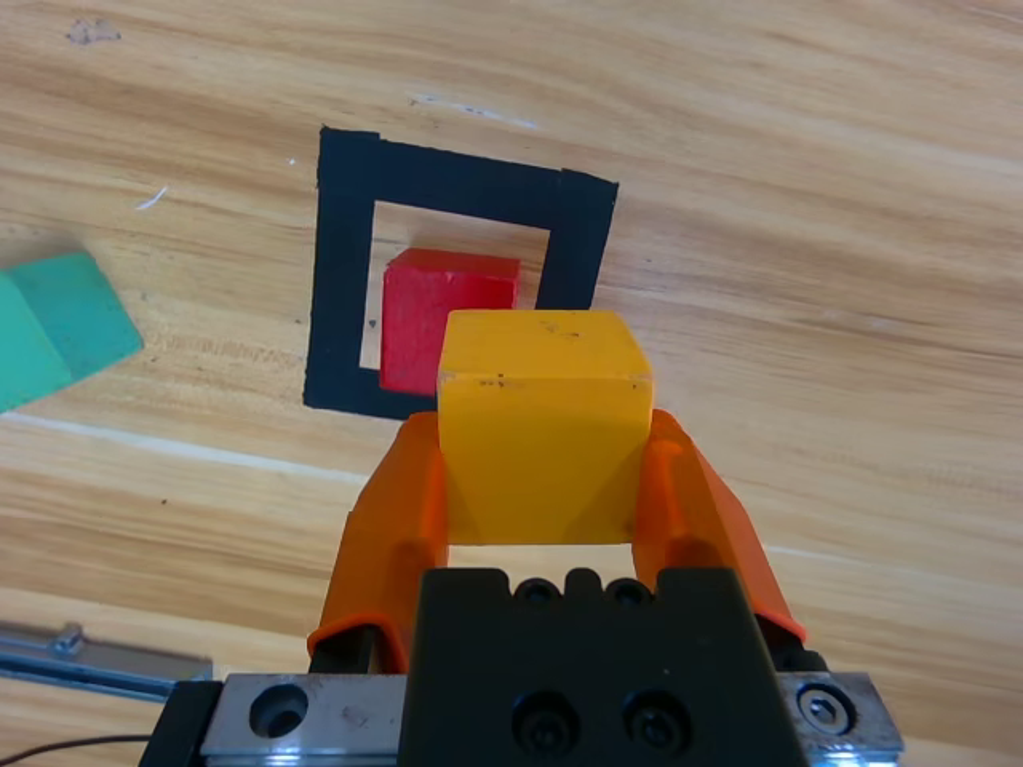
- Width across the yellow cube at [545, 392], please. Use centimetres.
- 4.1 cm
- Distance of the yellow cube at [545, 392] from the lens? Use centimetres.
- 12.0 cm
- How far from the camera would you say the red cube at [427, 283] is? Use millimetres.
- 187 mm
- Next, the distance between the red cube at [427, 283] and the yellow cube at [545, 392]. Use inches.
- 3.2 in
